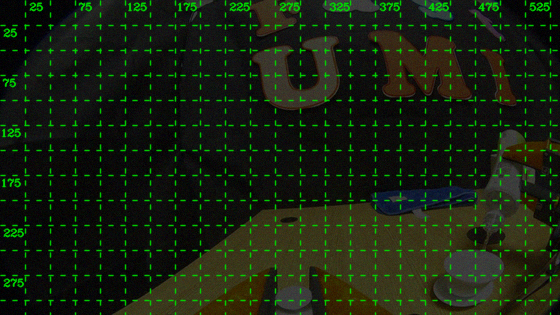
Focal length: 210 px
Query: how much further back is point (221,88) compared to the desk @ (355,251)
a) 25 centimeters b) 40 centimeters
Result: b)
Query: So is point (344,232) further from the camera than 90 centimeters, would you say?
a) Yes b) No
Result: b)
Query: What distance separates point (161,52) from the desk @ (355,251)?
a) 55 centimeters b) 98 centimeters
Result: b)
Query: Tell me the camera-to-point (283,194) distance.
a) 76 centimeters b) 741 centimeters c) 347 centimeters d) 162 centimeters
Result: a)
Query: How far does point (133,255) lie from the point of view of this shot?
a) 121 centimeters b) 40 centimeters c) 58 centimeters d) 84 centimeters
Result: b)
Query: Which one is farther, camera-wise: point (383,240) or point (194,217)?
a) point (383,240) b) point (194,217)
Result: b)
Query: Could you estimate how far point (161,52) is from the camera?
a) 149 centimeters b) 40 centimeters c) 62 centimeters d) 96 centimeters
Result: c)
